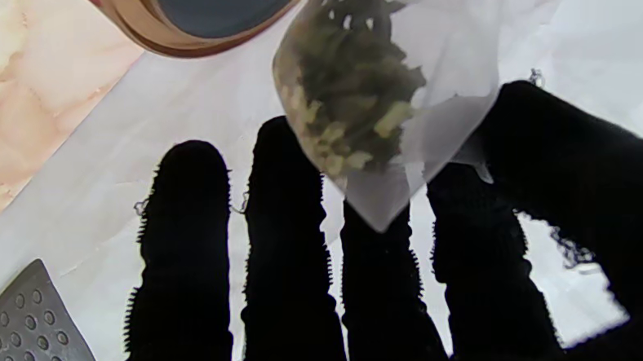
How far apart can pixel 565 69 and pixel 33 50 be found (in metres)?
0.38

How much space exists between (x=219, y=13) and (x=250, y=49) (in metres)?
0.24

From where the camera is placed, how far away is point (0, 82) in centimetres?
32.0

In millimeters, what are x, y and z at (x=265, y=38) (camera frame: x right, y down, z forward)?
(-45, -118, 367)

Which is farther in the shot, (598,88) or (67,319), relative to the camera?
(67,319)

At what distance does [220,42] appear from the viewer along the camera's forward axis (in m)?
0.15

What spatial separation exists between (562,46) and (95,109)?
0.39 m

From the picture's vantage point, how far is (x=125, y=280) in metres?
0.40

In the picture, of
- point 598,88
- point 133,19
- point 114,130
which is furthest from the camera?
point 114,130

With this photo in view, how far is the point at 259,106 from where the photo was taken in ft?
1.19

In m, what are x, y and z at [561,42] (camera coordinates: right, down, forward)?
(0.181, -0.103, 0.310)

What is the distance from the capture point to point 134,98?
0.40m

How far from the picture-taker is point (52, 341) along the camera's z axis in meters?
0.41

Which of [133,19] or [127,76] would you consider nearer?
[133,19]

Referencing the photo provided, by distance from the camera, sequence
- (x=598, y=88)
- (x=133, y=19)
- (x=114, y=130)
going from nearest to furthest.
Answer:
1. (x=133, y=19)
2. (x=598, y=88)
3. (x=114, y=130)

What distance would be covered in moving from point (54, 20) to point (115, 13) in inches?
9.88

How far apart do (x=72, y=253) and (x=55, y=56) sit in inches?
6.60

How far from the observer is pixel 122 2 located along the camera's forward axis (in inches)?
4.26

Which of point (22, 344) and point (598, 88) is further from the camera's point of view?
point (22, 344)

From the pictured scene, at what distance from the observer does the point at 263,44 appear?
366mm

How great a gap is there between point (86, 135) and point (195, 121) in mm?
108

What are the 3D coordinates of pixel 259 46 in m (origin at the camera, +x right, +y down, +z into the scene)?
(-0.051, -0.111, 0.366)

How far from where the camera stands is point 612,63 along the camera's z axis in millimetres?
299
